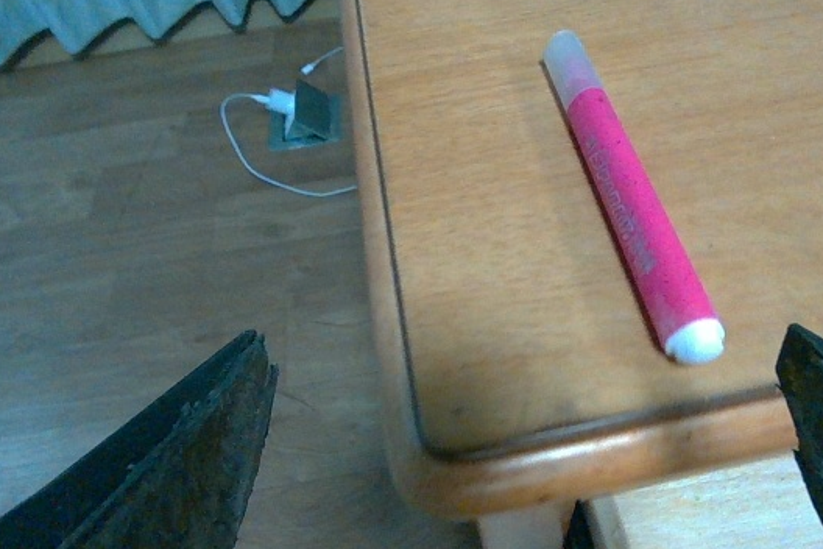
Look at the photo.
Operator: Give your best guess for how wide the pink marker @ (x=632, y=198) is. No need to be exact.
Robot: 16 mm
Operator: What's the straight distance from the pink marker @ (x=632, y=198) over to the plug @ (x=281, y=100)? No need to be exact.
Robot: 921 mm
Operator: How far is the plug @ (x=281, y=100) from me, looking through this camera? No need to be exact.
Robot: 1014 mm
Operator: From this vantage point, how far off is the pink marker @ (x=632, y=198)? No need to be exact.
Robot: 182 mm
